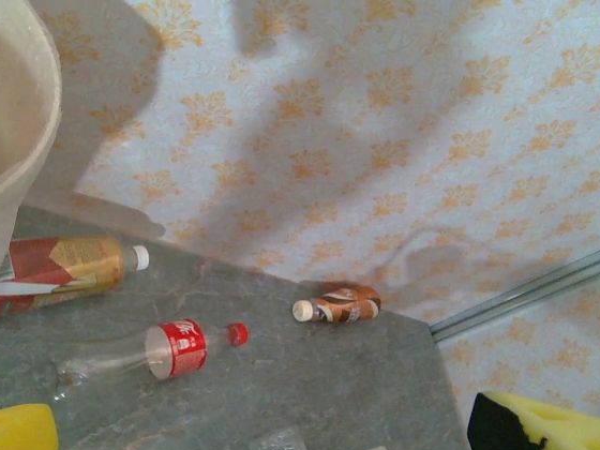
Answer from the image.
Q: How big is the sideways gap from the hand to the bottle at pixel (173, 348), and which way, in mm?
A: left: 96 mm
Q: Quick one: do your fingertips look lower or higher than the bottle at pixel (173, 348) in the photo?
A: lower
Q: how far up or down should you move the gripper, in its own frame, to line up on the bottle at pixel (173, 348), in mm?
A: down: 219 mm
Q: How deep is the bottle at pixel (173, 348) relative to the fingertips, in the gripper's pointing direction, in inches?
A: 12 in
